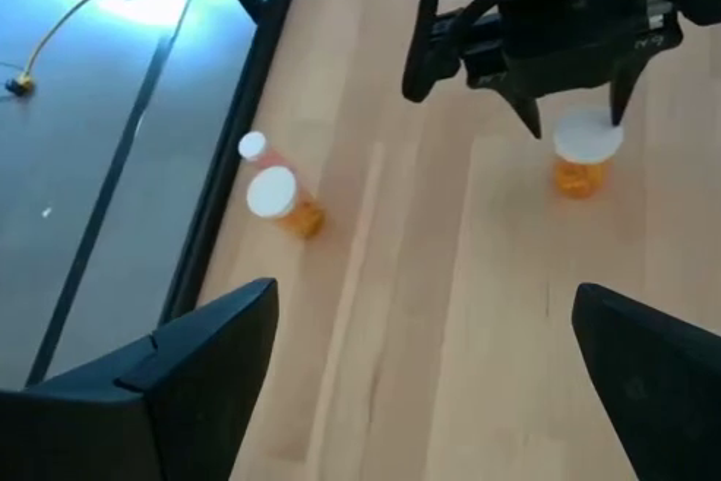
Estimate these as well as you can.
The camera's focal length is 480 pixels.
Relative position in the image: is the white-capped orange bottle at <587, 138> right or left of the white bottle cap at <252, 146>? Right.
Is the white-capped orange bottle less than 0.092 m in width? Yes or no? Yes.
